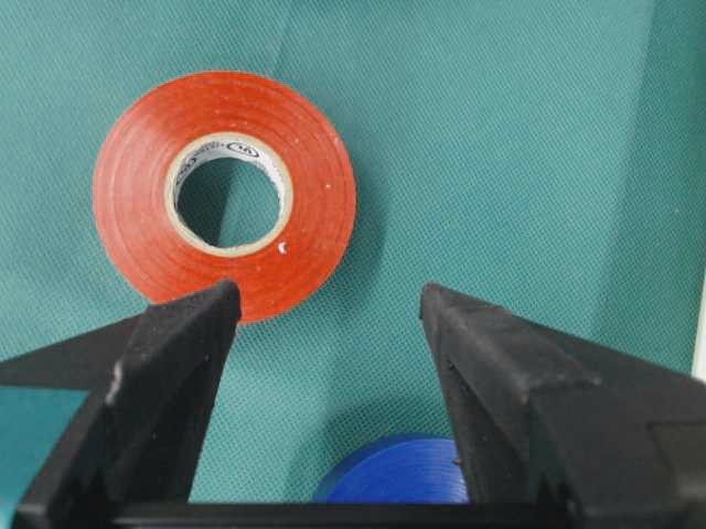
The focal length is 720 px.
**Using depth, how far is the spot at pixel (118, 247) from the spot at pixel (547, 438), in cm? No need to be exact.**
~14 centimeters

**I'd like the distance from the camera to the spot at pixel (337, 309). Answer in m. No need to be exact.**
~0.22 meters

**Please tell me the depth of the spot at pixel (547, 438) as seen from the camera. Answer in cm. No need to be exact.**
~9 centimeters

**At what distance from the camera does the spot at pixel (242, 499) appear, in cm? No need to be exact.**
~21 centimeters

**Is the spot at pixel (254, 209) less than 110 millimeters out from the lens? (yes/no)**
No

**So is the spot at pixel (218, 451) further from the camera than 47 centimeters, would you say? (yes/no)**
No

